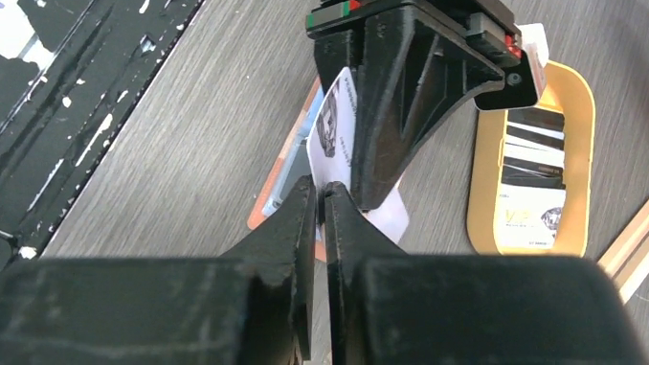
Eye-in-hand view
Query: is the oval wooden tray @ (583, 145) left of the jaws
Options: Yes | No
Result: No
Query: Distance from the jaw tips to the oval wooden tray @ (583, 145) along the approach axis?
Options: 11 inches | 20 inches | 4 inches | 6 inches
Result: 6 inches
